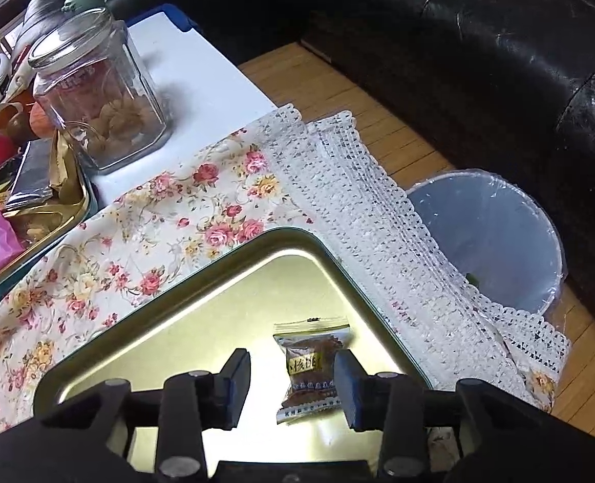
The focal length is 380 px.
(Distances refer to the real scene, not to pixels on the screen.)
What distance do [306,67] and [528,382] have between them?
94.5cm

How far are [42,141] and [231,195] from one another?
292 mm

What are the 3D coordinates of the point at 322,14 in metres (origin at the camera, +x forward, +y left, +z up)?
(0.764, -0.057, 0.523)

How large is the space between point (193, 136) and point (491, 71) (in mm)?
411

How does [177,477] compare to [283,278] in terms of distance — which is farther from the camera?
[283,278]

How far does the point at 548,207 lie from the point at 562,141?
0.432 ft

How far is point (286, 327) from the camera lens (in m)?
0.293

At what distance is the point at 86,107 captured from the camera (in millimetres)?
368

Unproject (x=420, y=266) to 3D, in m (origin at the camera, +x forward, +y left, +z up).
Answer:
(0.314, -0.105, -0.021)

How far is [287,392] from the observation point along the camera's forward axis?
0.278 meters

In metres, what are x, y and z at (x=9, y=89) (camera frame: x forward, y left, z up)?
(0.517, 0.528, 0.292)

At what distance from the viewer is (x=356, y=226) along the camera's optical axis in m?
0.343

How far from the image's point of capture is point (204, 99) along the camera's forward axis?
49.4cm

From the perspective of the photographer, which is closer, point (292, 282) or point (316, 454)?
point (316, 454)

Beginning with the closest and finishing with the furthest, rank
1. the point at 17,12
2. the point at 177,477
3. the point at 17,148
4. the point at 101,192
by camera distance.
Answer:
the point at 177,477 < the point at 101,192 < the point at 17,148 < the point at 17,12

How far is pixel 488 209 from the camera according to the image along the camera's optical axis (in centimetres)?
42.3

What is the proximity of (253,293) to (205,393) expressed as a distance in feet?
0.767

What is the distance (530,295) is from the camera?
0.358 meters

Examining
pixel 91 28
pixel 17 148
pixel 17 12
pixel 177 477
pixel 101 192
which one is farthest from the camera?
pixel 17 12

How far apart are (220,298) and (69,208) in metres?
0.206

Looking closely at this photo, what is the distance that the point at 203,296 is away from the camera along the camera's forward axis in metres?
0.326

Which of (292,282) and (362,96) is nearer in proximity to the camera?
(292,282)

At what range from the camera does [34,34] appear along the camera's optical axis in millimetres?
714
